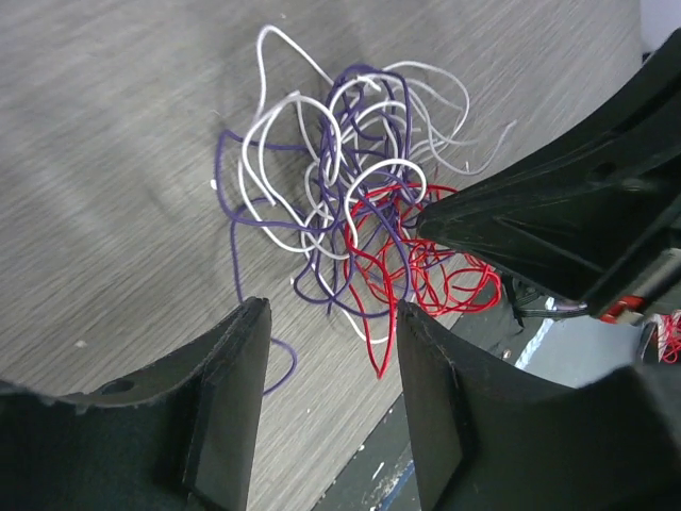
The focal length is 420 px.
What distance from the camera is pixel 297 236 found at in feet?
0.686

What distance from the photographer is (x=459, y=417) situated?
0.240ft

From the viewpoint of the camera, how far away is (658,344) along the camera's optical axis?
25.76 inches

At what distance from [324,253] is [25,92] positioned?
13.7 cm

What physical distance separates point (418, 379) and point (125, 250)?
119mm

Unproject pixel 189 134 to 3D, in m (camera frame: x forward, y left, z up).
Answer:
(0.166, 0.061, 0.049)

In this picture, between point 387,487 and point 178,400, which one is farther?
point 387,487

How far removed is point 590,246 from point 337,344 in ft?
0.448

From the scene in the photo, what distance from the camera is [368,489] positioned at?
0.929 feet

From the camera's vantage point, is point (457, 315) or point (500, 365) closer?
point (500, 365)

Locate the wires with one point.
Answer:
(351,202)

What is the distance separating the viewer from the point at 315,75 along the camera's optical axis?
7.84 inches

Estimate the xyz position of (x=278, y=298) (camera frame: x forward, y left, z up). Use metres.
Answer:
(0.208, 0.031, -0.020)

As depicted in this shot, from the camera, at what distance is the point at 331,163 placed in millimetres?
196

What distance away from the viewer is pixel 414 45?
23.8 cm

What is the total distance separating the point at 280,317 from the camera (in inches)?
8.29

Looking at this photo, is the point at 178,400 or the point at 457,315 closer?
the point at 178,400

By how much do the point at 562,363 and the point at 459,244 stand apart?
359 mm
